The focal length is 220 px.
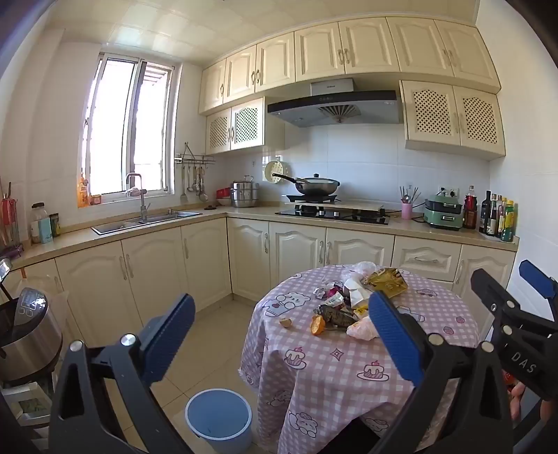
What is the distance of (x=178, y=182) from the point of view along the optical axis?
1.848 m

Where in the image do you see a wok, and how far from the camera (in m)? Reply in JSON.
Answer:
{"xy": [315, 185], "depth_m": 1.487}

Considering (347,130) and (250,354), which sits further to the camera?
(347,130)

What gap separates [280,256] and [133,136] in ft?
5.375

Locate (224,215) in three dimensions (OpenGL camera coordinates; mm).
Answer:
(-446, 141, -1662)

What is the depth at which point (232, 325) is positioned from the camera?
1489 mm

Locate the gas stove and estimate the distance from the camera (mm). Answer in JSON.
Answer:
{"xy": [335, 213], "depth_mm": 1335}

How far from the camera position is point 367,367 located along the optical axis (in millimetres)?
301

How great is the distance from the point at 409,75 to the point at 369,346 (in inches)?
59.92

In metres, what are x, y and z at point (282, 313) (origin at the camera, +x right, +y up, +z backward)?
(0.003, -0.192, -0.491)

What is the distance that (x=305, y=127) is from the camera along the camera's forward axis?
1.790m

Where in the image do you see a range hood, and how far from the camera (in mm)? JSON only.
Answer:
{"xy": [335, 106], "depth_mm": 1246}

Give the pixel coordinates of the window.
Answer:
(129,129)

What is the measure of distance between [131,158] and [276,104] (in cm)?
130.2

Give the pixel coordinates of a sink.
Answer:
(150,220)

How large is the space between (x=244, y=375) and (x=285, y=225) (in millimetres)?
967

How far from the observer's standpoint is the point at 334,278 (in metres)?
0.681

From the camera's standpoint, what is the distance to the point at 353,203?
1.442m

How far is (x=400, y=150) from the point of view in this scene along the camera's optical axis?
4.643 feet

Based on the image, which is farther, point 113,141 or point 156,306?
point 113,141

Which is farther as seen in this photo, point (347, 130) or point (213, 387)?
point (347, 130)

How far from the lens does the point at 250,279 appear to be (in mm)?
1681
